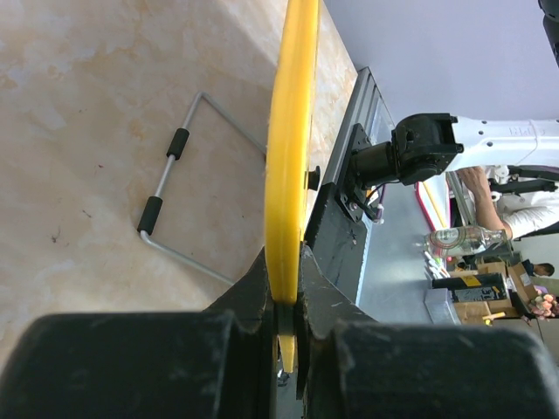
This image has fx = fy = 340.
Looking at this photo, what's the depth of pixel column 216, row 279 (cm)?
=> 27.8 cm.
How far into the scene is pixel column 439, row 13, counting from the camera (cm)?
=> 63.0 cm.
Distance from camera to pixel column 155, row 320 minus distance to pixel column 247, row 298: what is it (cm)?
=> -5.3 cm.
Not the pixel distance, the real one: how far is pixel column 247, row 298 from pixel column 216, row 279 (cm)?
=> 19.9 cm.
